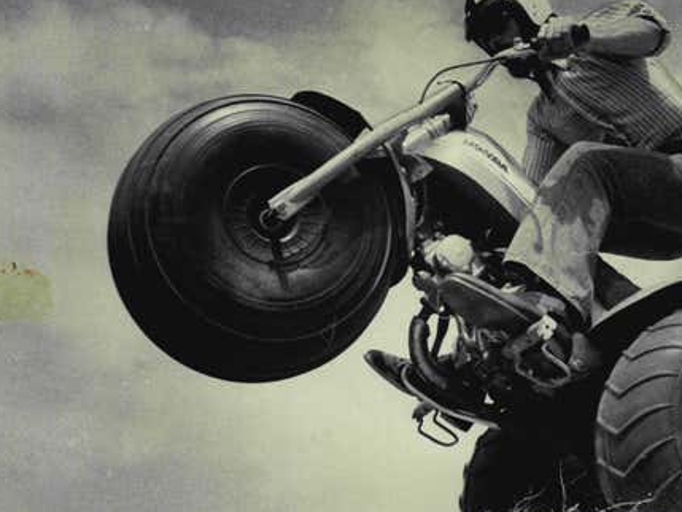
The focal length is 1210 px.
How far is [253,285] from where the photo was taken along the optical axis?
5347 mm

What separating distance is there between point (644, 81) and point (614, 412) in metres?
1.78

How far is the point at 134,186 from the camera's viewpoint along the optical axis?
17.7 feet

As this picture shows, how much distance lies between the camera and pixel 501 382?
5.72 metres

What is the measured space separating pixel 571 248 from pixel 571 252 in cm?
2

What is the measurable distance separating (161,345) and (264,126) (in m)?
1.10

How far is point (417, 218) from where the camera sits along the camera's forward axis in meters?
5.90

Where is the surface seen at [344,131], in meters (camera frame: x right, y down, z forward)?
(0.02, -0.61, 5.87)

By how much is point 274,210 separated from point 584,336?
61.8 inches

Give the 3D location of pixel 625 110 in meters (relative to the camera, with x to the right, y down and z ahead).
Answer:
(1.44, -0.74, 6.15)

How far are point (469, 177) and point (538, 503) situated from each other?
1.89m

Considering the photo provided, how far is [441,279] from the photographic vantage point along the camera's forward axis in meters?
5.56

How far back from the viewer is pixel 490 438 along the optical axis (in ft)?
22.2

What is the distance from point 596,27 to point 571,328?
150cm

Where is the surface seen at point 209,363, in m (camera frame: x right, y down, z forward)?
(-0.59, 0.48, 5.41)

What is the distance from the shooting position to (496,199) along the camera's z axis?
5865 mm

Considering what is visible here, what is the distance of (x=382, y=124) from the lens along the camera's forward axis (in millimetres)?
5711

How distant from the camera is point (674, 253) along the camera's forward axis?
20.5ft
